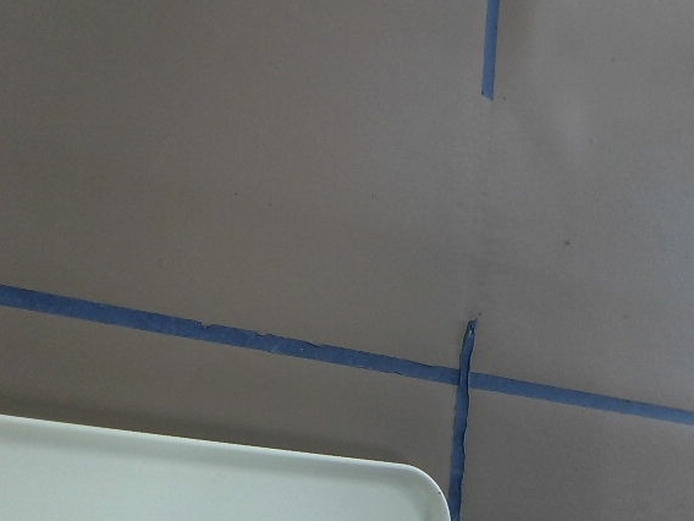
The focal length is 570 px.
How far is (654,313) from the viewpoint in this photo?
1.421 feet

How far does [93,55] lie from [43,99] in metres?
0.04

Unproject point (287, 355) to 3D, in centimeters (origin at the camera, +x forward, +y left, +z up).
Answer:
(32.8, 3.4, -5.5)

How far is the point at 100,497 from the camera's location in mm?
278

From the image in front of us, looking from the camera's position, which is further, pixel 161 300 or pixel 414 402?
pixel 414 402

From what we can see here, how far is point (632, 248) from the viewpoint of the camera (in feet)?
1.44

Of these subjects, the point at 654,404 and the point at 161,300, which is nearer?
the point at 161,300

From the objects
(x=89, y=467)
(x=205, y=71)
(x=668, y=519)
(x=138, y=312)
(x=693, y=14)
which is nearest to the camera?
(x=89, y=467)

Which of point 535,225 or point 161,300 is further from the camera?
point 535,225

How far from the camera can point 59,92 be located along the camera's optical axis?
31.2 cm

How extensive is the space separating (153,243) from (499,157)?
24.6 cm

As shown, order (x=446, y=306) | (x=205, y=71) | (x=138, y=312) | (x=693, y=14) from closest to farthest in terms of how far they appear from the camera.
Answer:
(x=138, y=312), (x=205, y=71), (x=446, y=306), (x=693, y=14)

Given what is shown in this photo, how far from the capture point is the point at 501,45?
43.2 cm

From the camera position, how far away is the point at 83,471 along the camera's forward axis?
10.93 inches

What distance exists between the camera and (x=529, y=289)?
1.300 feet

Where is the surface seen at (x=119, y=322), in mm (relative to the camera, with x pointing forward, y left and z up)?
(300, 120, -32)

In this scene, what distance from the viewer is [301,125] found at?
1.180 feet

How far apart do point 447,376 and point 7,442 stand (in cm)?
24.3

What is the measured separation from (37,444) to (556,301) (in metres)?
0.33

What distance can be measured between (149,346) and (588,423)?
29.3 cm

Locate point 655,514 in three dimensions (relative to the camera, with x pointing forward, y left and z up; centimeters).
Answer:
(39.6, -21.6, -17.8)

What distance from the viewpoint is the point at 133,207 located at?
1.030ft

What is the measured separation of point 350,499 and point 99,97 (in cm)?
26.7
